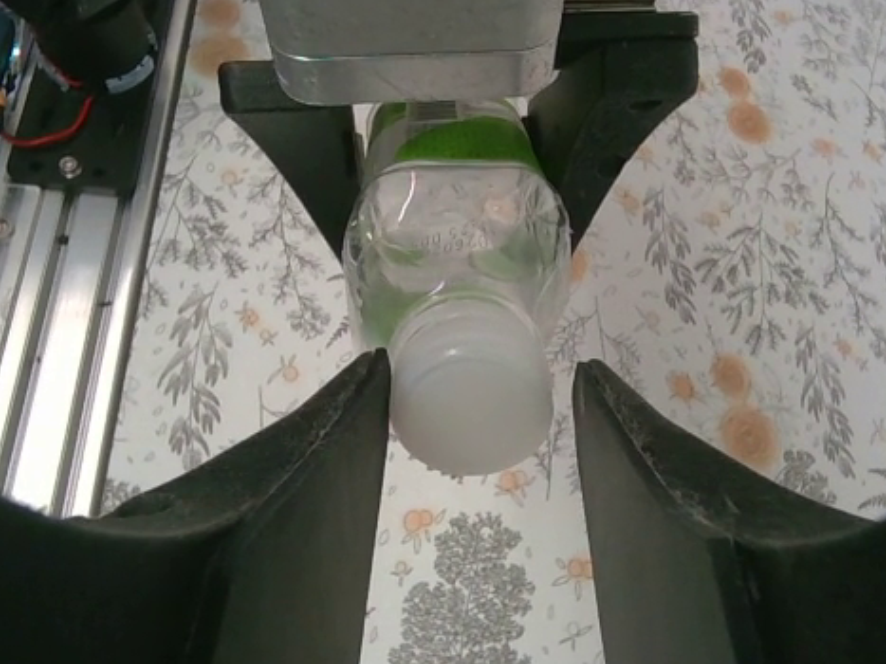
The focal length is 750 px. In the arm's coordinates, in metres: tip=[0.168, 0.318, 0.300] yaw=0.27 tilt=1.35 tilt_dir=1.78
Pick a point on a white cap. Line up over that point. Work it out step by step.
White cap: at (469, 401)
Going straight down, the gripper lands at: (480, 373)
Offset right in the picture ≈ -0.003 m
Offset up in the picture ≈ -0.006 m
Picture right, in the arm's axes = (cos(yaw), sin(yaw)) = (cos(0.27), sin(0.27)) = (0.964, 0.267)
Picture up, in the arm's axes = (-sin(yaw), cos(yaw)) = (-0.267, 0.964)
Move = offset right × picture right + offset up × picture up = -0.003 × (0.964, 0.267) + (-0.006) × (-0.267, 0.964) = (-0.001, -0.007) m
Goal = tip + move = (0.168, 0.318) + (-0.001, -0.007) = (0.167, 0.311) m
Length of the move = √((-0.001)² + (-0.007)²) = 0.007 m
Lined up already (within 0.02 m)? 0.007 < 0.02, so yes
